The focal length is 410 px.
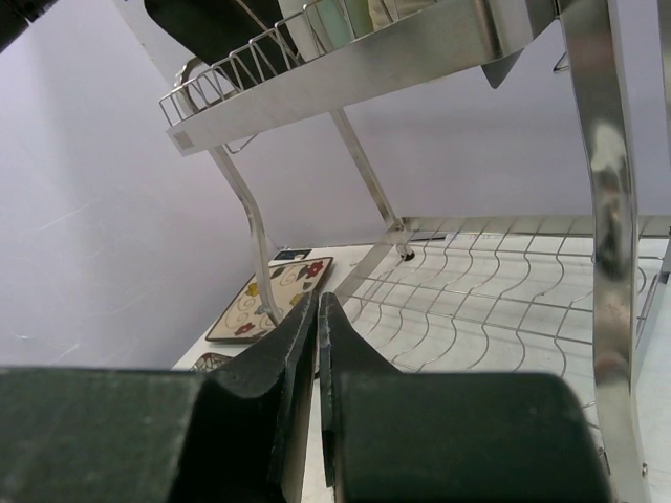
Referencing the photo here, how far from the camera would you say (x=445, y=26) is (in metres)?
0.179

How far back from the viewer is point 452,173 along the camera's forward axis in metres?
0.636

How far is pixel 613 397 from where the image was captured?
0.245 meters

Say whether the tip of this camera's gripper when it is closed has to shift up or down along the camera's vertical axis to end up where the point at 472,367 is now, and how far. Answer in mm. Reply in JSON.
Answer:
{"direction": "down", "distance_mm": 109}

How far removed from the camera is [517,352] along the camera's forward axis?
17.97 inches

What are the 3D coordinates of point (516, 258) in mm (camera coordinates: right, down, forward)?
(255, 1, 579)

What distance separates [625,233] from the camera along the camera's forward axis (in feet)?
0.708

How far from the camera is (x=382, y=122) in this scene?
25.38 inches

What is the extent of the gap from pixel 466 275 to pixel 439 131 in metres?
0.215

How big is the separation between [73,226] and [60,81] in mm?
250

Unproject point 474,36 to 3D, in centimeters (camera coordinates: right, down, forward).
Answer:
(5.9, -9.5, 17.4)

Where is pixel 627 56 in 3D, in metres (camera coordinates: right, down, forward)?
(0.308, -0.213, 0.430)

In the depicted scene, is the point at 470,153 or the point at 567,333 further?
the point at 470,153

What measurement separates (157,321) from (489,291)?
2.047 feet

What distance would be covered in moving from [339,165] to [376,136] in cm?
10.3

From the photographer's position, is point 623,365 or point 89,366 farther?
point 89,366

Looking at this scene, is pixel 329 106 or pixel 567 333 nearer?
pixel 329 106

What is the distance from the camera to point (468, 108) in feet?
1.837

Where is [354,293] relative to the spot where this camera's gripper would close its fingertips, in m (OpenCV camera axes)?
(0.038, 0.045, 0.548)

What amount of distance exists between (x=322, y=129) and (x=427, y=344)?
40.8 cm

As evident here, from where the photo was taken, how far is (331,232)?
0.879 m

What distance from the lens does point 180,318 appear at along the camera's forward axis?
33.37 inches

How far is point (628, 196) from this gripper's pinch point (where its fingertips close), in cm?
17.6

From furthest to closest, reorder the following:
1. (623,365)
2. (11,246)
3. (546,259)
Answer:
(11,246), (546,259), (623,365)

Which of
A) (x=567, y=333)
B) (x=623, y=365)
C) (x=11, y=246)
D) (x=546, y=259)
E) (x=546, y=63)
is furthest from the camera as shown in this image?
(x=11, y=246)

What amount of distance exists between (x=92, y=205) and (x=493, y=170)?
0.680 m

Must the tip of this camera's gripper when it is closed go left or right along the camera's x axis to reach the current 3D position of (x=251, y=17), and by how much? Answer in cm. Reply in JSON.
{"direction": "left", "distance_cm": 5.5}
